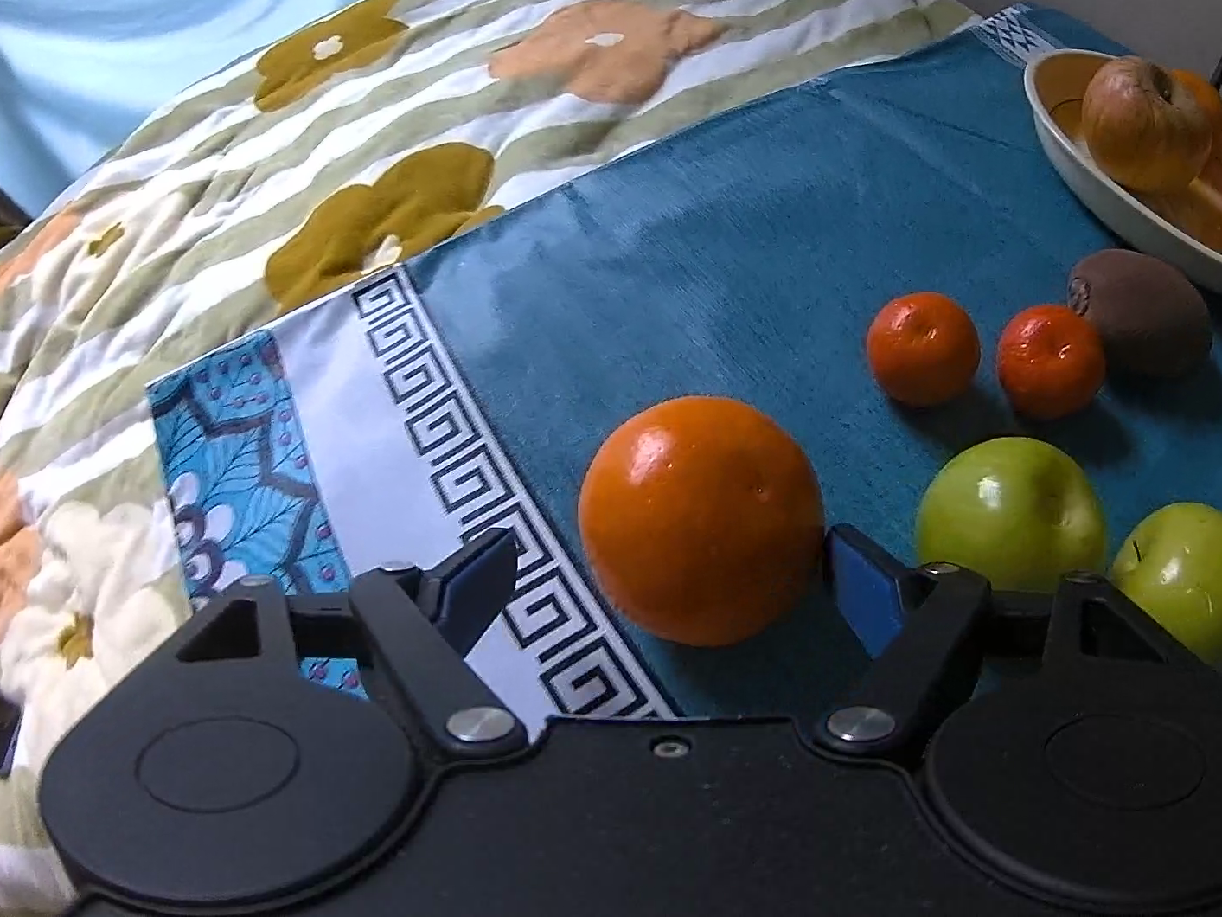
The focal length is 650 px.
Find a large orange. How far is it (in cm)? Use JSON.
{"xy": [700, 520], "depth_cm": 12.8}
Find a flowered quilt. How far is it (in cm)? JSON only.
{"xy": [476, 79], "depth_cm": 69.9}
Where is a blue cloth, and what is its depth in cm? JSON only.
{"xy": [770, 243], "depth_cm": 25.2}
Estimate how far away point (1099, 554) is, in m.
0.132
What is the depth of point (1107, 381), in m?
0.207
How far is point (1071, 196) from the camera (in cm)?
26.7
